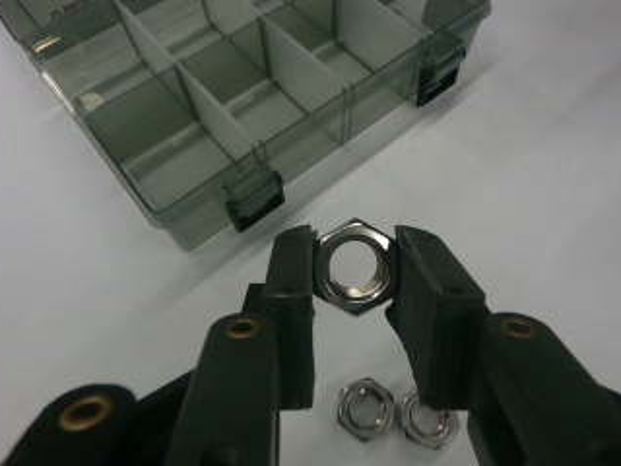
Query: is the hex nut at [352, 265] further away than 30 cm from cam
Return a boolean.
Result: false
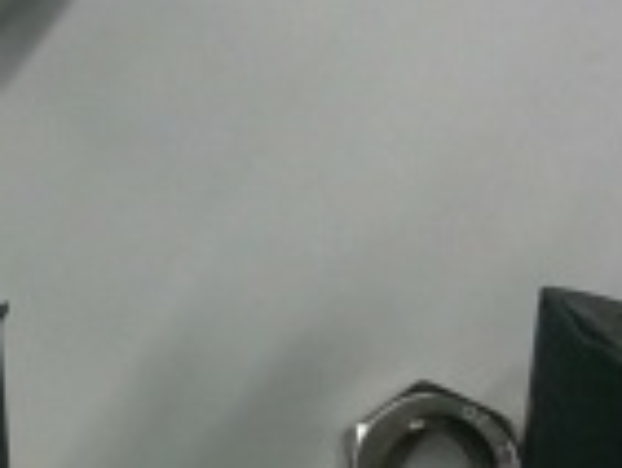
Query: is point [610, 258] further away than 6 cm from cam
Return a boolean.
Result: true
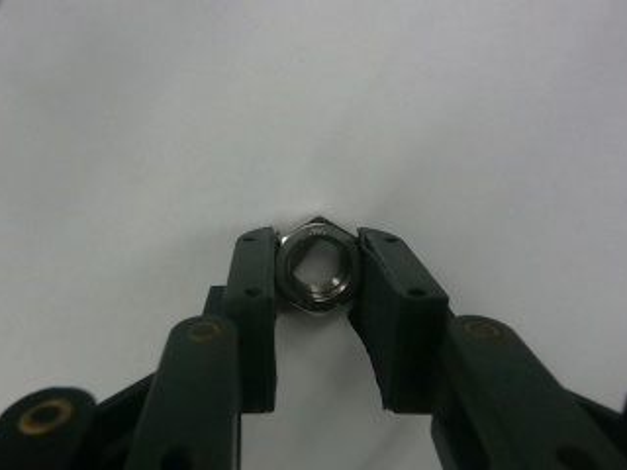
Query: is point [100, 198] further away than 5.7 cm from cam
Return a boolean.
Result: true
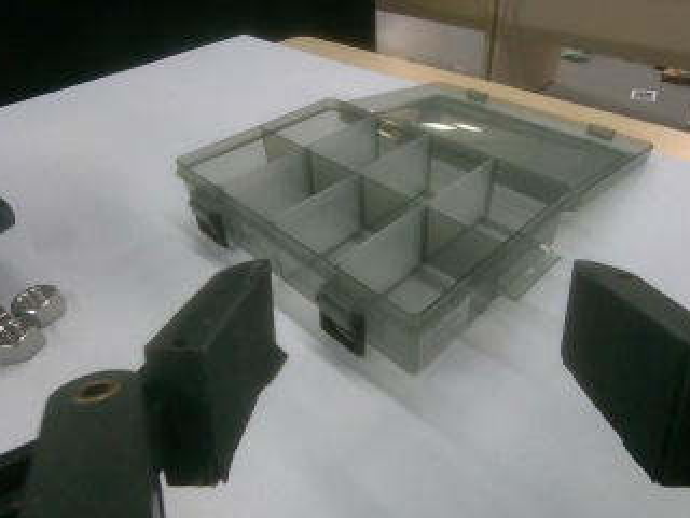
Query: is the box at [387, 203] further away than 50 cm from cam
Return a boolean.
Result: false
